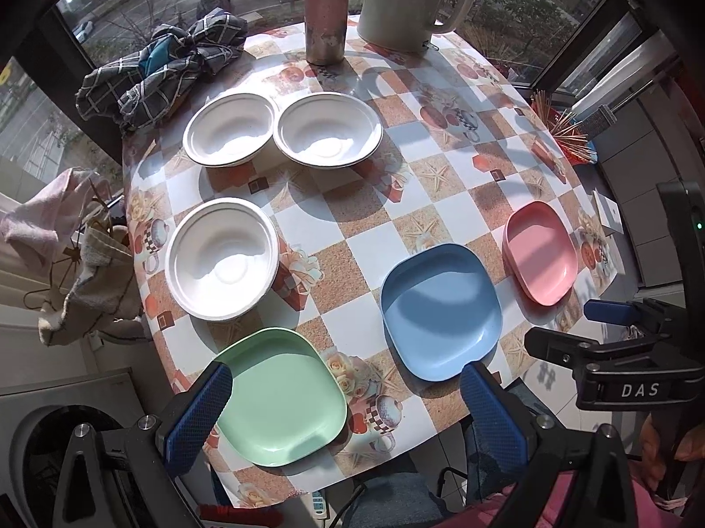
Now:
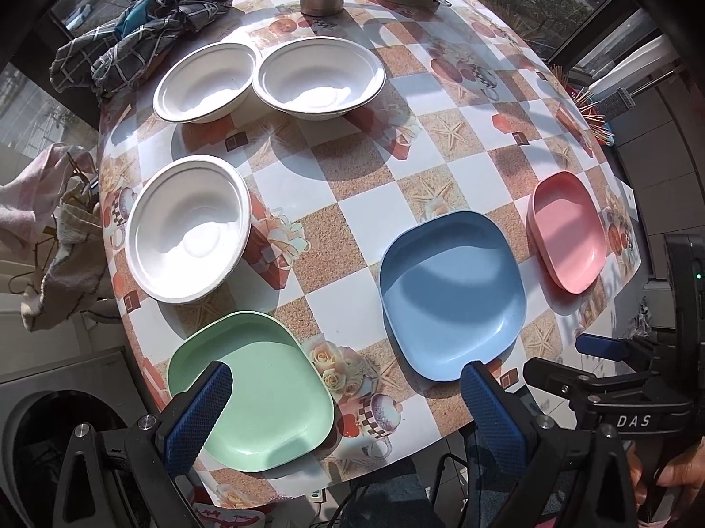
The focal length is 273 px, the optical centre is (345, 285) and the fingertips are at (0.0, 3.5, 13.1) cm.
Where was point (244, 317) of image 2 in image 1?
[270, 333]
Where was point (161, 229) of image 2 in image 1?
[195, 259]
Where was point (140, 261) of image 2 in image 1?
[179, 285]
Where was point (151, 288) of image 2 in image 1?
[191, 308]
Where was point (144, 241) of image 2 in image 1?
[182, 268]
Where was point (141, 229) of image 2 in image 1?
[179, 258]
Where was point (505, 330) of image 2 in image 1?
[485, 339]
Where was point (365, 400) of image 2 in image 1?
[371, 401]
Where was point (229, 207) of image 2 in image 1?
[256, 242]
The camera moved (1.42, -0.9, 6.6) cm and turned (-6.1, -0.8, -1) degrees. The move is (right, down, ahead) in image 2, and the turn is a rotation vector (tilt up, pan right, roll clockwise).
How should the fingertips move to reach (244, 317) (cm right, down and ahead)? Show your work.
Match in image 1: (270, 333)
Lens distortion: too large to triangulate
Depth by eye ≈ 24.8 cm
Right of the camera ≈ -9.7 cm
Down from the camera ≈ 3.1 cm
From the fingertips = (right, down, depth) − fingertips = (-9.7, 3.1, 24.8) − (0.0, 3.5, 13.1) = (-9.7, -0.4, 11.7) cm
Would the fingertips close on that exact spot? no
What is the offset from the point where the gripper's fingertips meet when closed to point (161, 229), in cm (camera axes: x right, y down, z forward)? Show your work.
Match in image 1: (195, 259)
Lens distortion: too large to triangulate
Depth by eye ≈ 25.8 cm
Right of the camera ≈ -21.4 cm
Down from the camera ≈ -6.4 cm
From the fingertips = (right, down, depth) − fingertips = (-21.4, -6.4, 25.8) − (0.0, 3.5, 13.1) = (-21.4, -9.9, 12.7) cm
Would the fingertips close on that exact spot? no
